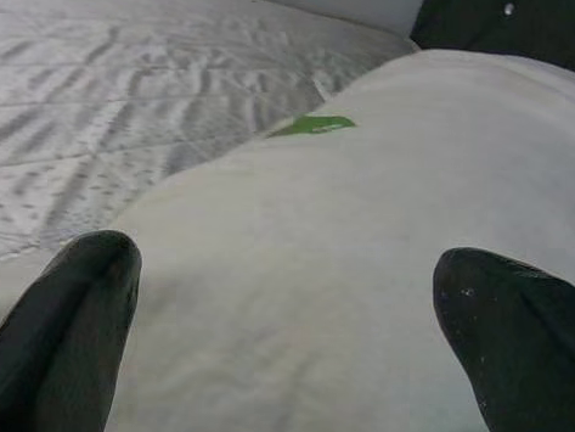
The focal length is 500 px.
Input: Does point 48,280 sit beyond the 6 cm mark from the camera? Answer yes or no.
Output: Yes.
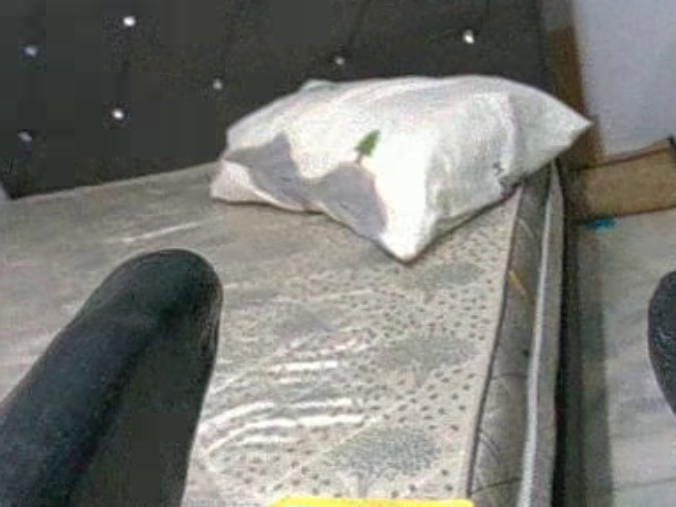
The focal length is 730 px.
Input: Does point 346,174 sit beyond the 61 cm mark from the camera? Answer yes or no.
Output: Yes.
